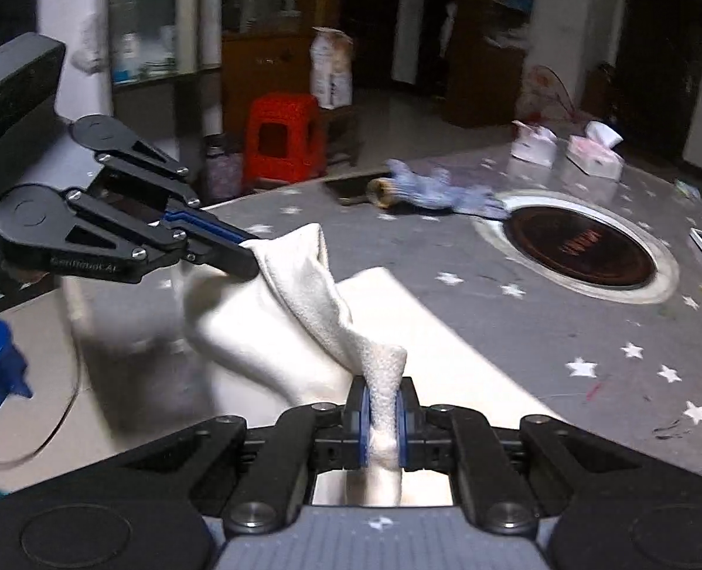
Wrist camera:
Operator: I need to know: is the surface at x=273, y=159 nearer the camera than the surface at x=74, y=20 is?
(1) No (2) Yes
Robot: 1
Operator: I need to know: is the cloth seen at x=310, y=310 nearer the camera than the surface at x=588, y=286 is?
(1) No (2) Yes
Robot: 2
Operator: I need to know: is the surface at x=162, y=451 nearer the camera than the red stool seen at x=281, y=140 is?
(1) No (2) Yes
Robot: 2
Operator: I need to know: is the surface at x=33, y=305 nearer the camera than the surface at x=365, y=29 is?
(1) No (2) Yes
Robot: 2
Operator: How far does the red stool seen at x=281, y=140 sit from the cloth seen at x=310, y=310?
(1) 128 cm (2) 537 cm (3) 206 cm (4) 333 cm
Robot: 3
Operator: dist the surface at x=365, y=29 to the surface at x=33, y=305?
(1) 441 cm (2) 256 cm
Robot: 1
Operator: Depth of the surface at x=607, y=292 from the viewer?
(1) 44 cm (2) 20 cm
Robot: 1
